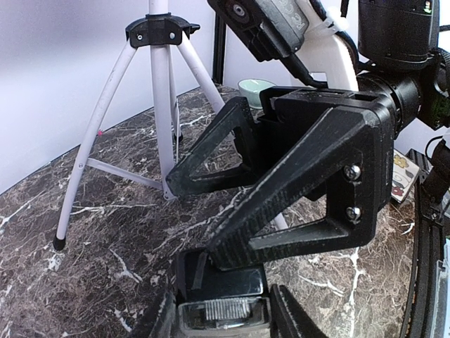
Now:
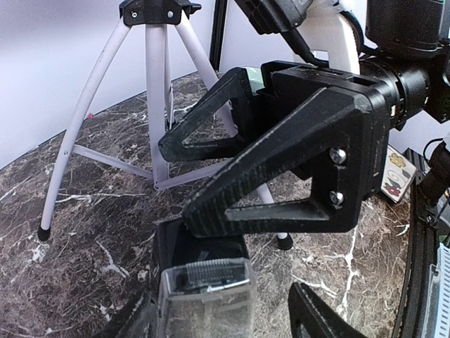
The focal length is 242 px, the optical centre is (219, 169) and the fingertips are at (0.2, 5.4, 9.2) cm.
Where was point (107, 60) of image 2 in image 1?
[116, 80]
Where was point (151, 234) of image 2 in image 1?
[162, 242]
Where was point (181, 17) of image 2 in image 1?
[182, 38]
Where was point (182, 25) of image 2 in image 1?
[183, 45]
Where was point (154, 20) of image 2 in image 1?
[158, 41]
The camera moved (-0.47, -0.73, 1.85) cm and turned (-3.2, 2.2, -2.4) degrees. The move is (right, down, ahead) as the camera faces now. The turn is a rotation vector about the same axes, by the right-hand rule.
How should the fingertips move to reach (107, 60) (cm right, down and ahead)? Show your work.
Same point in image 1: (116, 80)
Lens distortion: too large to triangulate
Estimated depth ≈ 18.5 cm
Right of the camera ≈ -10.0 cm
Down from the camera ≈ -9.7 cm
From the fingertips = (right, down, depth) - fingertips = (-10.0, -9.7, 18.5) - (0.2, 5.4, 9.2) = (-10.2, -15.1, 9.3) cm
Between the fingers? no
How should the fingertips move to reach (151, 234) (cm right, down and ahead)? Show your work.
Same point in image 1: (162, 242)
Lens distortion: small
Without the rotation = (162, 242) rotated by (3.2, -2.2, 2.4) degrees = (150, 226)
Parallax in y = 226 - 234 = -8 px, too small to triangulate
Estimated depth ≈ 31.2 cm
Right of the camera ≈ -9.2 cm
Down from the camera ≈ 8.8 cm
From the fingertips = (right, down, depth) - fingertips = (-9.2, 8.8, 31.2) - (0.2, 5.4, 9.2) = (-9.4, 3.4, 22.0) cm
Between the fingers? no
